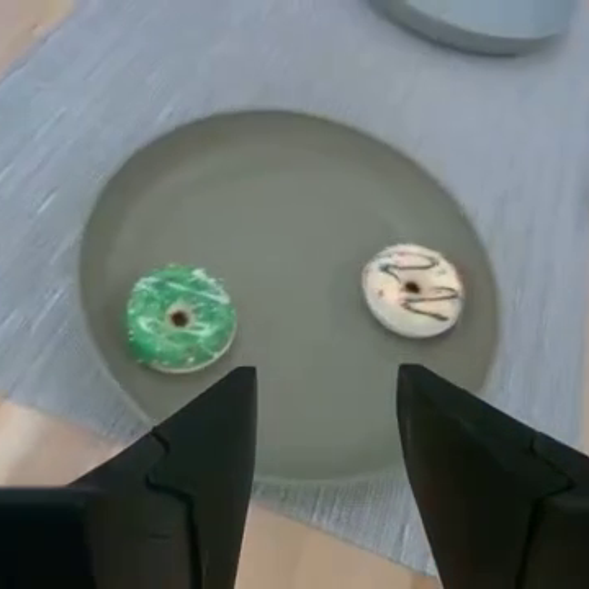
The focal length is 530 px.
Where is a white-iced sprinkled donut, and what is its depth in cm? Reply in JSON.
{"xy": [413, 283], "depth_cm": 26.0}
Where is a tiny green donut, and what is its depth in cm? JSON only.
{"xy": [179, 305], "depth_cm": 23.1}
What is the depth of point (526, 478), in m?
0.062
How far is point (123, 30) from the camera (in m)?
0.339
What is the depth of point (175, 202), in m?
0.272
